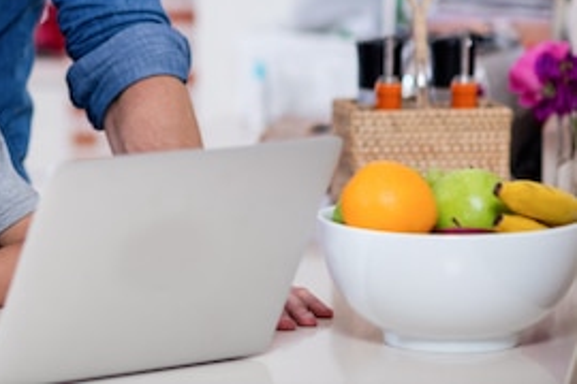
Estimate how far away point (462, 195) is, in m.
3.307
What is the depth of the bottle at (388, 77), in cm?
408.8
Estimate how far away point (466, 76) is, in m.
4.069
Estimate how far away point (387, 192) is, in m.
3.297
